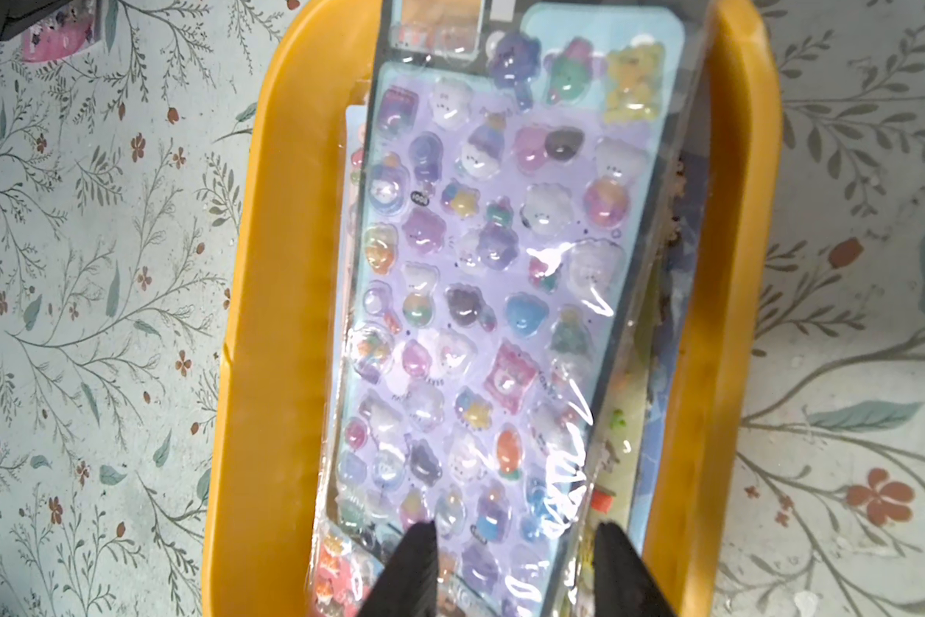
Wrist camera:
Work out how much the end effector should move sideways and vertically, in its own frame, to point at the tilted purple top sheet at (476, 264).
1.3 cm left, 2.6 cm up
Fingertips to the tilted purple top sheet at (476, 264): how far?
7.1 cm
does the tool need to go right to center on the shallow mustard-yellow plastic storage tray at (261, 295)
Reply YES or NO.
NO
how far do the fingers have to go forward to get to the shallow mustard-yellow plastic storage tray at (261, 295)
9.2 cm
